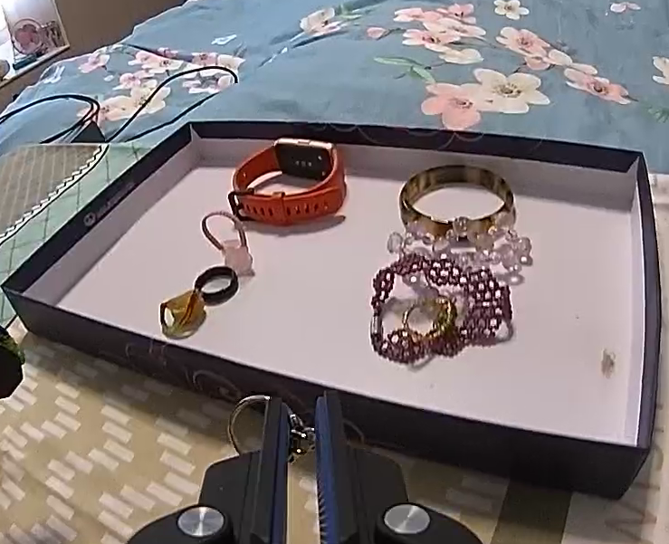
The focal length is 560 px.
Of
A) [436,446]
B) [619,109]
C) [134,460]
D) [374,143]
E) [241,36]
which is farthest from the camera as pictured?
[241,36]

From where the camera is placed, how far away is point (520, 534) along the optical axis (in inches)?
6.24

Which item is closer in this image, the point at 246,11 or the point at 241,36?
the point at 241,36

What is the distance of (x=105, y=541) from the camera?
17.4 cm

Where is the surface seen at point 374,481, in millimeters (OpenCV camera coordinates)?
(7, 37, 93)

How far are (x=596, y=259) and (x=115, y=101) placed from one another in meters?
0.821

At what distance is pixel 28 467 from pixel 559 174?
304mm

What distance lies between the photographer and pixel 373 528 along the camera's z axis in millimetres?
81

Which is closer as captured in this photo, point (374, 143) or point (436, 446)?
point (436, 446)

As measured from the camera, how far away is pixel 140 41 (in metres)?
1.115

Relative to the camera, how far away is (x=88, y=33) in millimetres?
2274

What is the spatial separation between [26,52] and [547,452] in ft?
9.023

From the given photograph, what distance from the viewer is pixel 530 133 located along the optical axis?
1.601ft

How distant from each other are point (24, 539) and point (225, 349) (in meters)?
0.121

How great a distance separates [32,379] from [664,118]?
0.620 m

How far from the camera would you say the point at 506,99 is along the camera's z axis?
0.544 metres

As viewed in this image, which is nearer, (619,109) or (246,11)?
(619,109)

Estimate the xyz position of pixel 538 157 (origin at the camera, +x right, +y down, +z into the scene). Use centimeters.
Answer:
(11.4, -6.4, 29.1)

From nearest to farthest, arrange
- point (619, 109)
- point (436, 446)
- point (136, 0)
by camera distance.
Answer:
point (436, 446) < point (619, 109) < point (136, 0)

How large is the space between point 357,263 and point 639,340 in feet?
0.456

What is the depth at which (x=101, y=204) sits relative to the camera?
316 millimetres

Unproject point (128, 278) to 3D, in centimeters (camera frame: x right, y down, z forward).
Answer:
(-11.5, 0.3, 29.7)

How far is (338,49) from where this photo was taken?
25.79 inches
